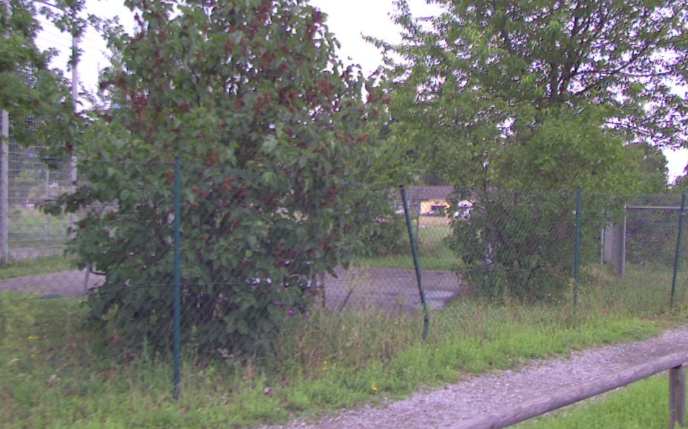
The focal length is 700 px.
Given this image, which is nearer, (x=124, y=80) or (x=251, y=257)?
(x=251, y=257)

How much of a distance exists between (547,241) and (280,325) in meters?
5.96

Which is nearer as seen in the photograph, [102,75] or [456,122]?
[102,75]

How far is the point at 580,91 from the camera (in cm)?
1515

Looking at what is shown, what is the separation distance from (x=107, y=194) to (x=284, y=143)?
160cm

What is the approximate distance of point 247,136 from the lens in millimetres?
6341

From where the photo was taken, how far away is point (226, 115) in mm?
6339

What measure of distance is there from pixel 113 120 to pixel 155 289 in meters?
1.94

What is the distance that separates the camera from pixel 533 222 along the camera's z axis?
10941 mm

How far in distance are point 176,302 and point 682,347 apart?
5.94 metres

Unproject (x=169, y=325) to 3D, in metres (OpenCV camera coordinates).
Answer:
(-1.62, 0.99, 6.38)

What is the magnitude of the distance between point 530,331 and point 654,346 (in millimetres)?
1527

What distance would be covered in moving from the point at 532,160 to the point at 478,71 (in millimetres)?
2653

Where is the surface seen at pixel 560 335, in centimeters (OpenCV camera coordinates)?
(245, 133, 815)

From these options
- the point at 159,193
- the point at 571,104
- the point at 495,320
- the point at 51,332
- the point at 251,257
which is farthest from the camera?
the point at 571,104

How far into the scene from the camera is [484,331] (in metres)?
7.82

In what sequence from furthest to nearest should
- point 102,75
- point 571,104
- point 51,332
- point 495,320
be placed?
1. point 571,104
2. point 495,320
3. point 51,332
4. point 102,75

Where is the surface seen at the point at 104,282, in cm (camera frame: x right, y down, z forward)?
(-232, 63, 665)

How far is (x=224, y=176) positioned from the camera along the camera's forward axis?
5684 mm

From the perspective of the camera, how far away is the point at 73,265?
20.1 feet

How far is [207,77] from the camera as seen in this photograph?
790cm

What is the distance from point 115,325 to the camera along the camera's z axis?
6.58 m

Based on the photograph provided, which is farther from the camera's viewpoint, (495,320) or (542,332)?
(495,320)
